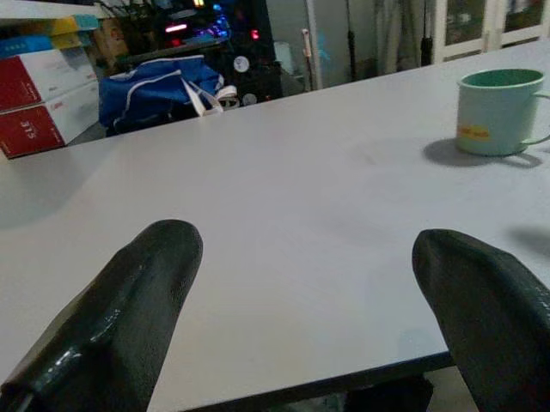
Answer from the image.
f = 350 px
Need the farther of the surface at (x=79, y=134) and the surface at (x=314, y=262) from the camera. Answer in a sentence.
I'd go with the surface at (x=79, y=134).
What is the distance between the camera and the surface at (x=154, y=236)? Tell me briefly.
8.4 cm, roughly.
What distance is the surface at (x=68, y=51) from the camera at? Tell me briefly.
Somewhere near 89.5 cm.
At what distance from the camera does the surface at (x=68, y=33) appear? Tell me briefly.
Maybe 90.3 cm.
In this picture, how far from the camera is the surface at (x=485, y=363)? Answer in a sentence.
I'd say 7.3 cm.
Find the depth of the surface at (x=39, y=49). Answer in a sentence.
The surface at (x=39, y=49) sits about 81.3 cm away.
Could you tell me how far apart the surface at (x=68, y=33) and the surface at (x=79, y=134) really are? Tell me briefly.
Best guess: 27.3 cm.
